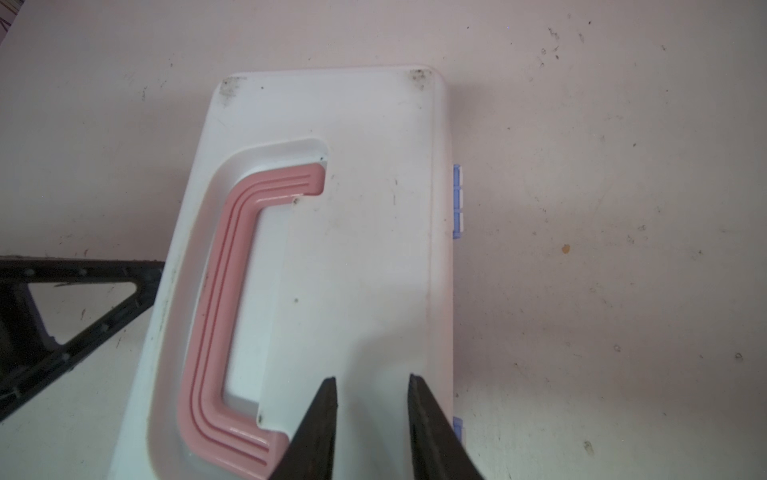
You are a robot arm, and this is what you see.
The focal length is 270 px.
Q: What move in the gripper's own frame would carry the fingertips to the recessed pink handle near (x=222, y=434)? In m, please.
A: 0.058 to the left / 0.028 down / 0.003 forward
